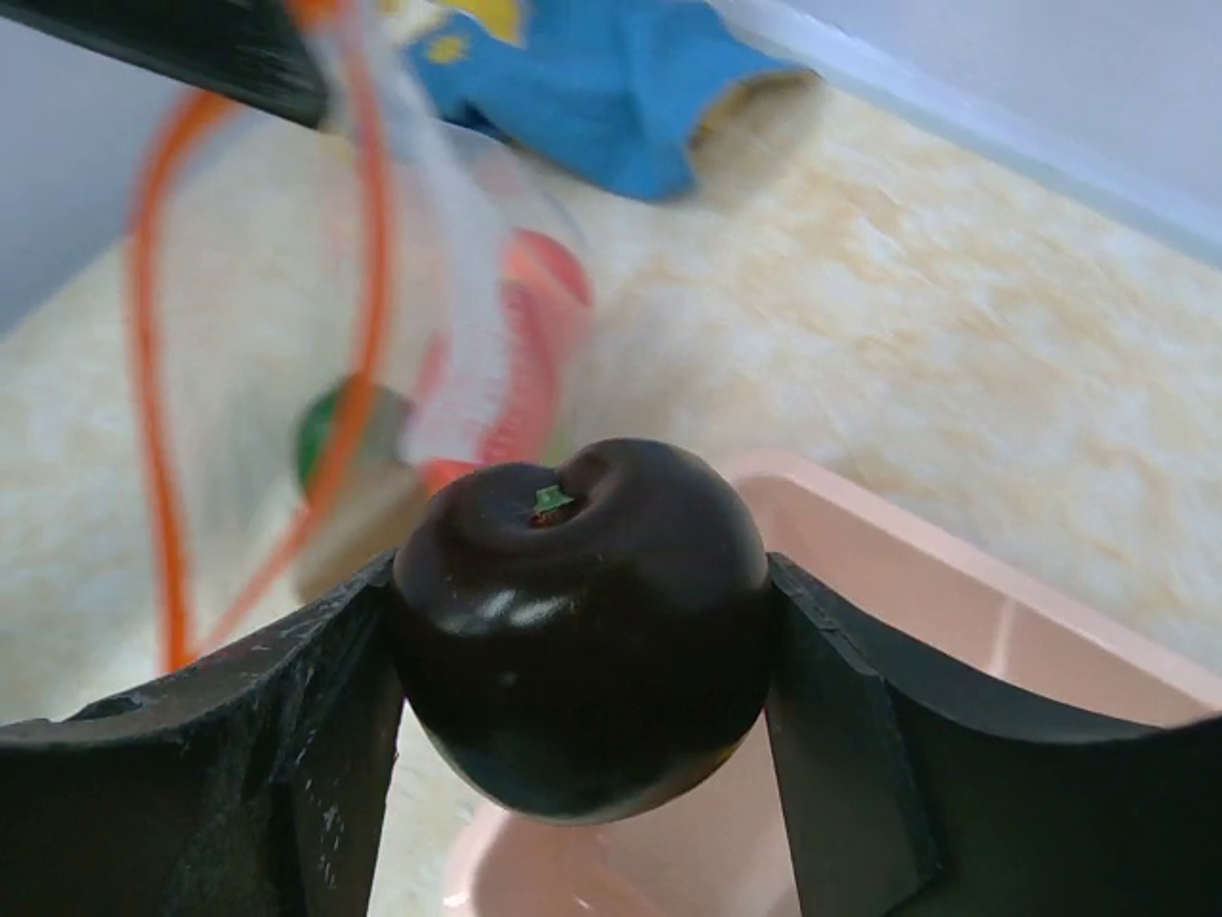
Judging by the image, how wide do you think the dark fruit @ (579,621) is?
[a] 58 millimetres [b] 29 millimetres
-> a
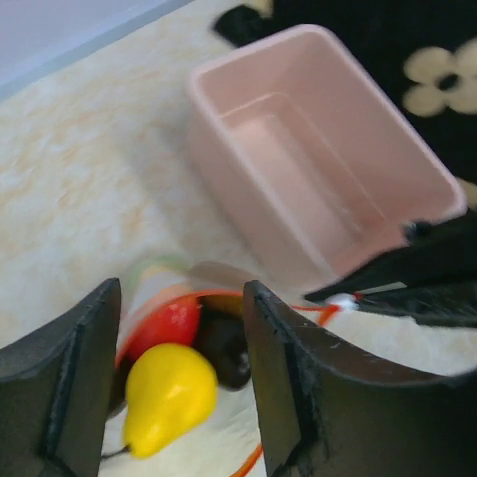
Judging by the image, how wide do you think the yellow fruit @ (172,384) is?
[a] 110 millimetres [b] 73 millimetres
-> b
